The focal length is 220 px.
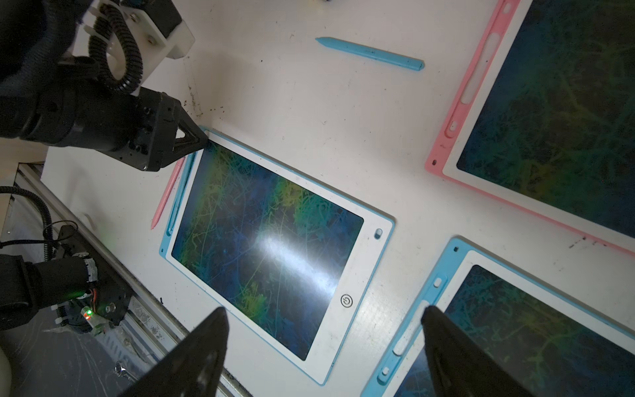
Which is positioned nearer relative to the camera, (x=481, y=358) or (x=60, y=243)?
(x=481, y=358)

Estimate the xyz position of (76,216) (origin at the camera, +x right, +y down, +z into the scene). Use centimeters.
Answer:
(-45.8, 3.6, 41.7)

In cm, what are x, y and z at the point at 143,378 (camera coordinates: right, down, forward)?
(-4.9, 4.7, 6.1)

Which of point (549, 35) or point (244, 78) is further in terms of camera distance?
point (244, 78)

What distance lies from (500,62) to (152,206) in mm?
460

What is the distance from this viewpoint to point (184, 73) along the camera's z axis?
0.32 metres

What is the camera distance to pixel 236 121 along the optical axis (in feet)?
0.94

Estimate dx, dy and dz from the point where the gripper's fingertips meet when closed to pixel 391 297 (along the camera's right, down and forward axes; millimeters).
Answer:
(72, 44, 129)

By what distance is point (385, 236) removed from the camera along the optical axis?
22.6 centimetres

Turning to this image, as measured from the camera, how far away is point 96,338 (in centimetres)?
38.7

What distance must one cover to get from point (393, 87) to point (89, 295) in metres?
0.55

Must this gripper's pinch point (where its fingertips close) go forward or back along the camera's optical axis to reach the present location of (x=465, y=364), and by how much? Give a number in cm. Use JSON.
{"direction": "back", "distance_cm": 2.4}

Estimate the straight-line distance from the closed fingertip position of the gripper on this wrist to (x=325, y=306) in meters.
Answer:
0.16

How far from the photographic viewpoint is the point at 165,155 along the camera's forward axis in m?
0.24

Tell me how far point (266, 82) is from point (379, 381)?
1.096ft

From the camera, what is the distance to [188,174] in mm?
316

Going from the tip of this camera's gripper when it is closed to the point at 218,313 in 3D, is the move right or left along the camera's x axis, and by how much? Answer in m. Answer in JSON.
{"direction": "left", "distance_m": 0.042}

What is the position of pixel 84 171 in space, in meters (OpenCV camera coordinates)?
(-0.433, -0.042, 0.408)

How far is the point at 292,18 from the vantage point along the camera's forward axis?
26.3 centimetres

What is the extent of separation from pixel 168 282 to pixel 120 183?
0.594 ft

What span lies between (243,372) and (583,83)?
437mm

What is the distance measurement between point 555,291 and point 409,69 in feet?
0.72

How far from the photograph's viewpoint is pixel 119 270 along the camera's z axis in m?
0.37

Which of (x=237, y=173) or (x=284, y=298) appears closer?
(x=284, y=298)

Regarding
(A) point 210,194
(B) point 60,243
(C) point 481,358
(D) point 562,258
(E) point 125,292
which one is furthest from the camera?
(B) point 60,243

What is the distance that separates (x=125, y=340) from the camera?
14.24 inches

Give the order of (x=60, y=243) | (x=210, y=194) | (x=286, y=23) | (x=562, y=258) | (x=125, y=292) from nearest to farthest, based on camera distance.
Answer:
(x=562, y=258) < (x=286, y=23) < (x=210, y=194) < (x=125, y=292) < (x=60, y=243)
